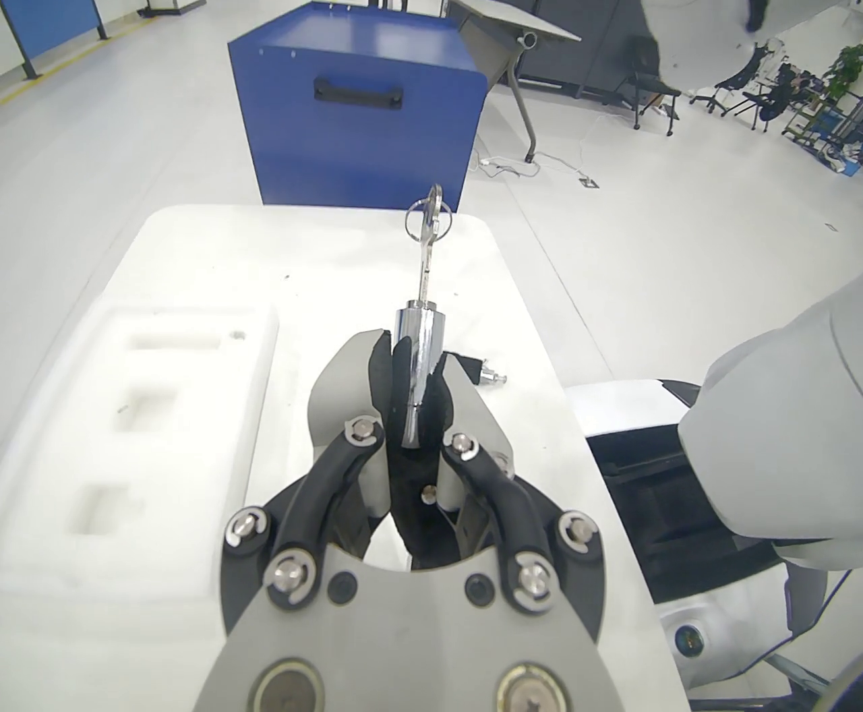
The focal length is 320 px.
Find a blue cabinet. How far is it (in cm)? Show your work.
Position in the image: (357, 114)
Opposite edges: (239, 101), (481, 111)
Size in the image = sqrt((481 - 239)^2 + (111 - 101)^2) = 242 px
Physical size ≈ 40.7 cm
Distance = focal length * physical size / size in the image = 320 * 40.7 / 242 = 53.8 cm
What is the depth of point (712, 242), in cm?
204.7
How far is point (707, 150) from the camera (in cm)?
323.9
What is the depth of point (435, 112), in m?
0.529
